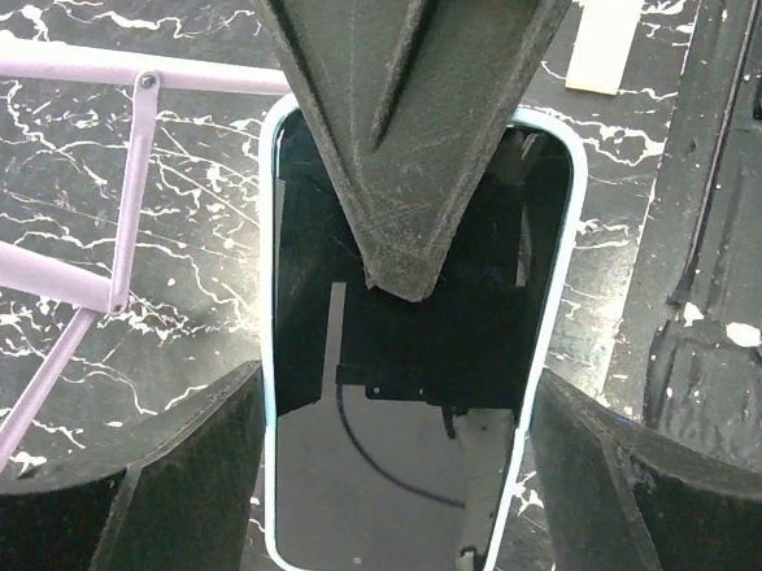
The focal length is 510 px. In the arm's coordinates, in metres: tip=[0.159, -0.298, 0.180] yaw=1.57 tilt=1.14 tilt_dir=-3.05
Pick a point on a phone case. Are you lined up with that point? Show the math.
Phone case: at (266, 325)
Going straight down, the gripper lands at: (399, 377)
Error right in the picture ≈ -0.030 m
Error up in the picture ≈ 0.011 m
Picture right, in the arm's axes = (cos(yaw), sin(yaw)) = (cos(1.57), sin(1.57)) = (0.001, 1.000)
Picture up, in the arm's axes = (-sin(yaw), cos(yaw)) = (-1.000, 0.001)
Move = error right × picture right + error up × picture up = -0.030 × (0.001, 1.000) + 0.011 × (-1.000, 0.001) = (-0.011, -0.030) m
Goal = tip + move = (0.159, -0.298) + (-0.011, -0.030) = (0.148, -0.328) m
Distance to move = √((-0.011)² + (-0.030)²) = 0.032 m
Lined up (within 0.02 m)? 0.032 ≥ 0.02, so no
